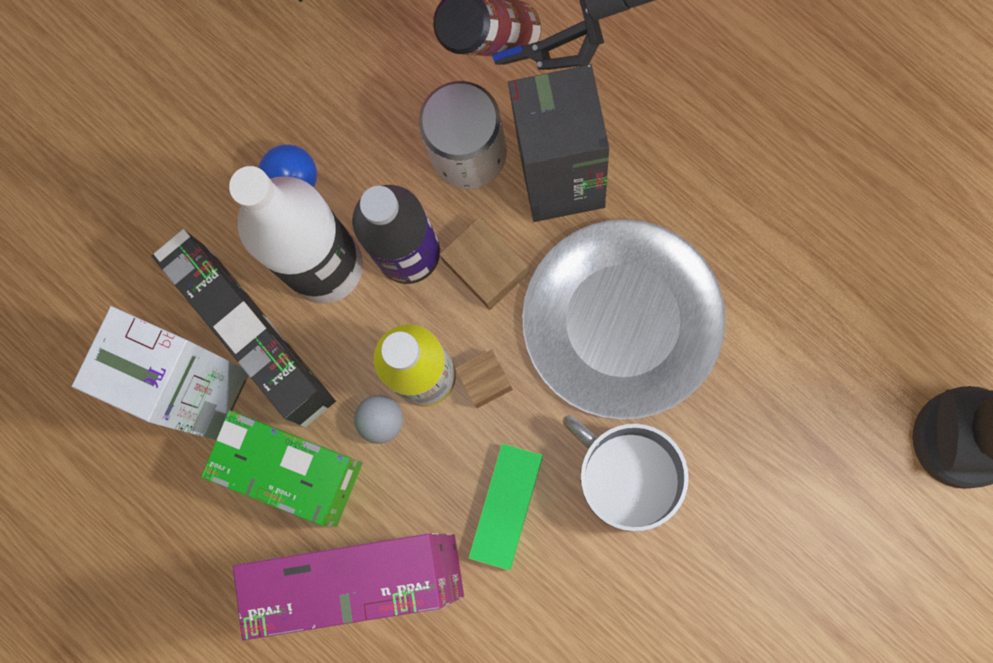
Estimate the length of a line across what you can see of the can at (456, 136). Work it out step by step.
Physical size ≈ 7.1 cm
Opposite edges: (426, 147), (501, 122)
Apparent size = √((501 − 426)² + (147 − 122)²) = 79 px
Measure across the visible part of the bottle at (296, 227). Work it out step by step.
Physical size ≈ 7.2 cm
Opposite edges: (261, 263), (323, 201)
Apparent size = √((323 − 261)² + (263 − 201)²) = 88 px
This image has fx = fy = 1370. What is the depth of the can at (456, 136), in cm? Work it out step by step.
Distance = focal length × physical size / apparent size = 1370 × 7.1 / 79 = 123.1 cm
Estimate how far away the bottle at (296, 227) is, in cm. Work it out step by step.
Distance = focal length × physical size / apparent size = 1370 × 7.2 / 88 = 112.1 cm
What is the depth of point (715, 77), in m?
1.32
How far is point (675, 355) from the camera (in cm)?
128.1
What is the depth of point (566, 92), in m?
1.12
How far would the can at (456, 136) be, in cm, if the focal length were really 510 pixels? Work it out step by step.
Distance = focal length × physical size / apparent size = 510 × 7.1 / 79 = 45.8 cm
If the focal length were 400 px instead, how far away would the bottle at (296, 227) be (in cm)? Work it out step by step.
Distance = focal length × physical size / apparent size = 400 × 7.2 / 88 = 32.7 cm
